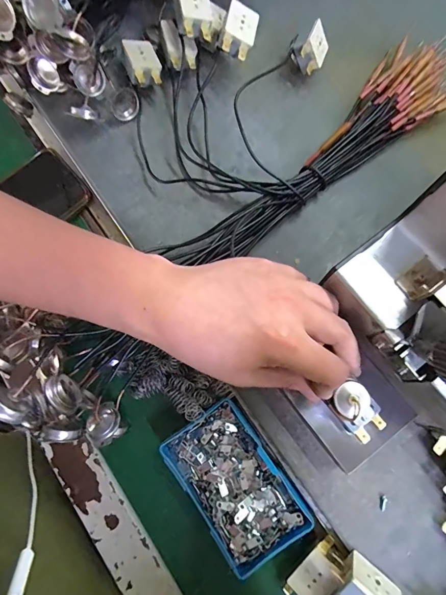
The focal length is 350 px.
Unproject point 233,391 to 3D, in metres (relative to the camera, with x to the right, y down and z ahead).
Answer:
(0.009, 0.077, 0.290)

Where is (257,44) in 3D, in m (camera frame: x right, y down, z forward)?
(0.034, -0.252, 0.353)

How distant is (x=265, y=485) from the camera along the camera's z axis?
29.0 centimetres

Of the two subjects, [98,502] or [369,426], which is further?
[98,502]

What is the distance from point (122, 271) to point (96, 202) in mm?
182

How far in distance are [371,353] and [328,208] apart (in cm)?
14.0

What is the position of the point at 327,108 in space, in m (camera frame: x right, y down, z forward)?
(0.104, -0.189, 0.353)

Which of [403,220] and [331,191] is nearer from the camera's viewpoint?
[403,220]

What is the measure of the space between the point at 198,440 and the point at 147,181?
23.3 cm

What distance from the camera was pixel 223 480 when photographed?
0.294 metres

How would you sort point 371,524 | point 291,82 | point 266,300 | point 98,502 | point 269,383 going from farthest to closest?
point 291,82 > point 98,502 > point 371,524 > point 269,383 > point 266,300

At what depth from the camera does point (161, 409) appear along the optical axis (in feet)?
1.054

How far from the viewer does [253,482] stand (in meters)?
0.291

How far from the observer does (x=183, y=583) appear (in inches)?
11.49

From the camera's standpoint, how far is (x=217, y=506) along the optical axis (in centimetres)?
28.3

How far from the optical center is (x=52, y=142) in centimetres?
38.0

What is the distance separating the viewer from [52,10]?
0.275 m

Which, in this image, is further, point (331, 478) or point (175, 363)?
point (175, 363)

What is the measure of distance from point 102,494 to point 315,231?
0.969ft

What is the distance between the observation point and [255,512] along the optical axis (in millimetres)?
284

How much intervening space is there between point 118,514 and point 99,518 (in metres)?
0.016

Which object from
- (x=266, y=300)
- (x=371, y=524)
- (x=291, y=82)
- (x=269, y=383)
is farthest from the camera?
(x=291, y=82)

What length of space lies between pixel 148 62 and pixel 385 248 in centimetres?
27.5
